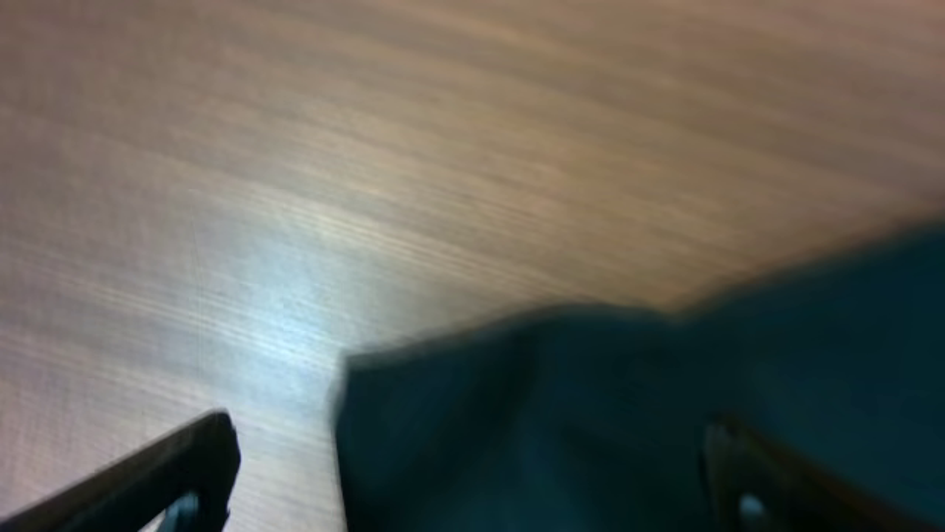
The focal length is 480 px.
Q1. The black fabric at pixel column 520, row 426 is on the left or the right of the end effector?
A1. Right.

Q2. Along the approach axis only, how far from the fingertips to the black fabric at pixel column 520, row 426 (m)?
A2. Roughly 0.047 m.

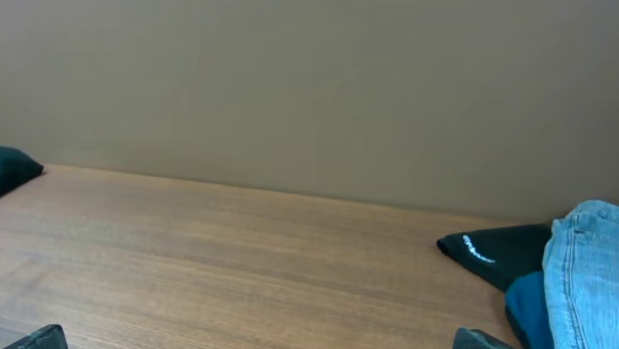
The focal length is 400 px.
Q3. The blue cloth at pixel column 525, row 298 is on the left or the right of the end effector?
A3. Right.

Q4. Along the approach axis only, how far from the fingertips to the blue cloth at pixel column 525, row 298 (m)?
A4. Roughly 0.237 m.

